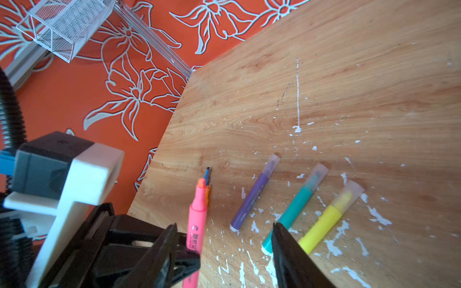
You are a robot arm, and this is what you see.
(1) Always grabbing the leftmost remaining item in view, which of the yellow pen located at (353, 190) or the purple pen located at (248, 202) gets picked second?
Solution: the yellow pen
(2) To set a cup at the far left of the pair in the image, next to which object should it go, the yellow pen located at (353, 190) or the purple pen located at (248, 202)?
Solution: the purple pen
